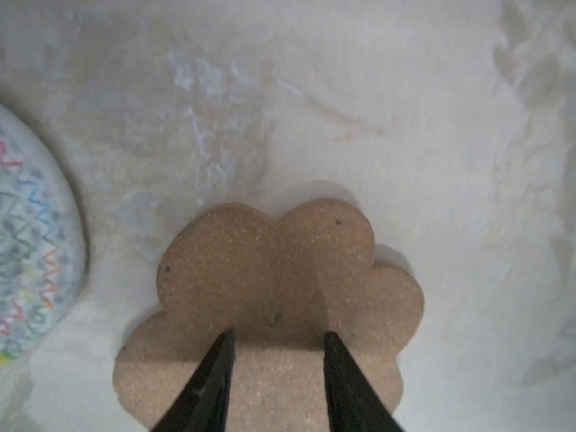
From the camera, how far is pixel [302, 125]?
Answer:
8.9 cm
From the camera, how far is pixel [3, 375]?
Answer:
9.6 cm
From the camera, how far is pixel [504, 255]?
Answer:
11.0 cm
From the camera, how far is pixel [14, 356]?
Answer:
8.9 cm
